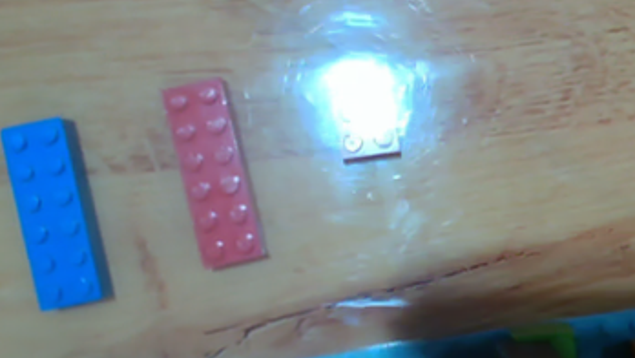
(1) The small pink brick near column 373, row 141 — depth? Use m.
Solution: 0.222 m
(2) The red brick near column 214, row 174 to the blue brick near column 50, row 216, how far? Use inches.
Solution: 1.7 in
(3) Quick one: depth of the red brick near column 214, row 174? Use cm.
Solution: 22.1 cm
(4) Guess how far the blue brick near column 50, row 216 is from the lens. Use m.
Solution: 0.222 m
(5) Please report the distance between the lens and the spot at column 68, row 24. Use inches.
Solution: 9.2 in
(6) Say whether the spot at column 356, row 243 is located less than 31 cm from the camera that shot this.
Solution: yes
